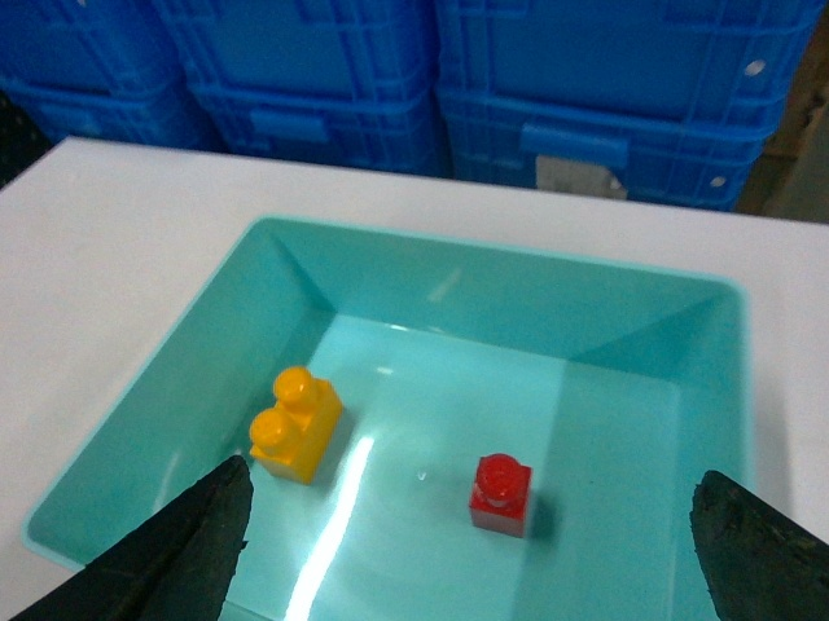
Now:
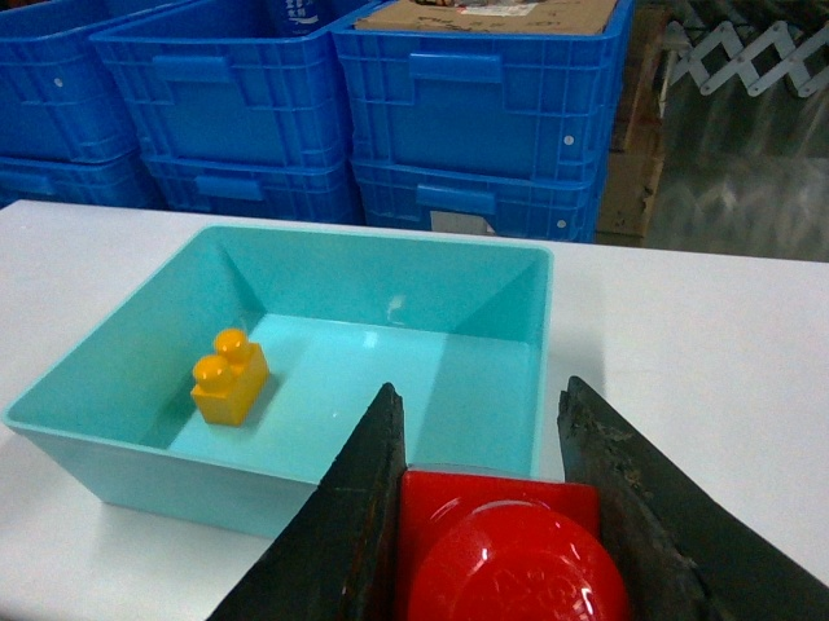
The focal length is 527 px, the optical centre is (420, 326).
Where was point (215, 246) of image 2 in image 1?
[272, 241]
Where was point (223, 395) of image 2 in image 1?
[288, 460]
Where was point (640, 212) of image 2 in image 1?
[800, 128]
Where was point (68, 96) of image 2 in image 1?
[95, 15]
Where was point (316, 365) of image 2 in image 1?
[399, 398]
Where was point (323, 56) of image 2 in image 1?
out of view
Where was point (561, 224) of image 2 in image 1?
[717, 182]
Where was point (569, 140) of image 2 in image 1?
[755, 68]
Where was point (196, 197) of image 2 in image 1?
[253, 135]
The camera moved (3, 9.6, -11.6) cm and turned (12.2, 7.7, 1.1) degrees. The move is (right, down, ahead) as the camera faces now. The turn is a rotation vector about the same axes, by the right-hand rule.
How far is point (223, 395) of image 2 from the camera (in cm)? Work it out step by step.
Match in image 1: (288, 460)
Lens distortion: small
Without the rotation = (288, 460) rotated by (-12.2, -7.7, -1.1) degrees = (198, 602)
Parallax in y = 602 - 395 = 207 px
Pixels from centre = 602 - 326 = 276 px
Depth = (focal length · move down - pixels from centre · move ahead) / parallax = (527 · 9.6 - 276 · (-11.6)) / 207 = (5059.2 - (-3201.6)) / 207 = 8260.8 / 207 = 39.9 cm
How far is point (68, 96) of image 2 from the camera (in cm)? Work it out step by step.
Match in image 1: (95, 15)
Lens distortion: small
Without the rotation = (95, 15) rotated by (-12.2, -7.7, -1.1) degrees = (22, 137)
Parallax in x = 22 - 68 = -46 px
Pixels from centre = 22 - 420 = -398 px
Depth = (focal length · move right - pixels from centre · move ahead) / parallax = (527 · 3 - (-398) · (-11.6)) / (-46) = (1581 - 4616.8) / (-46) = -3035.8 / (-46) = 66.0 cm
